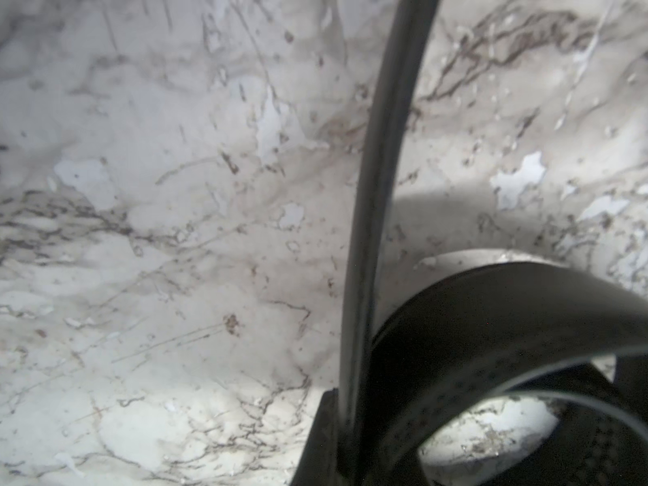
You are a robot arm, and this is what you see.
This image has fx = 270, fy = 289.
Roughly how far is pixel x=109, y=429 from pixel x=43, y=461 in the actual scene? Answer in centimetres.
4 centimetres
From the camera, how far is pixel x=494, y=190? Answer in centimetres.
8 centimetres
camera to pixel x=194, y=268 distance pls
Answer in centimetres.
9 centimetres
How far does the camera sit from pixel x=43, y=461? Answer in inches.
5 inches
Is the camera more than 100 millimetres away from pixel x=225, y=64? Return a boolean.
False
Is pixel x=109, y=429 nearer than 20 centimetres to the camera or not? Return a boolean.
True
